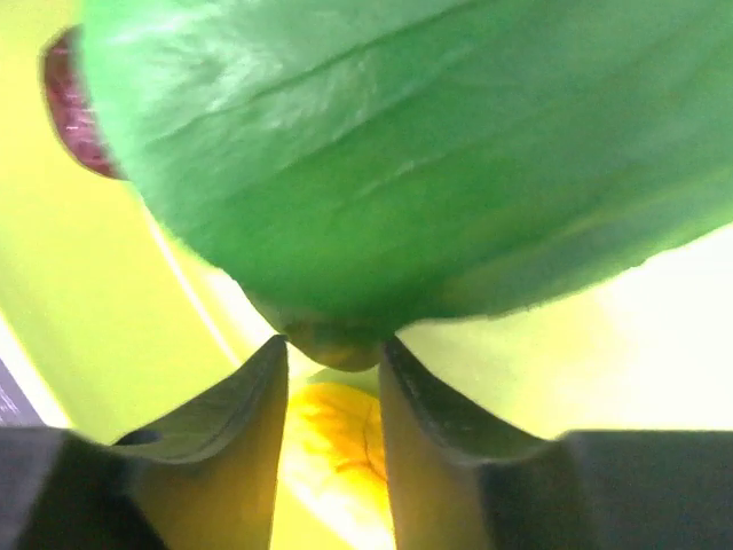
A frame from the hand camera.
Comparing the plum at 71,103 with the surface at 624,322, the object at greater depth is the surface at 624,322.
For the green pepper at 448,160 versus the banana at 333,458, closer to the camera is the green pepper.
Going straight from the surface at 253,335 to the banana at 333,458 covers 63 mm.
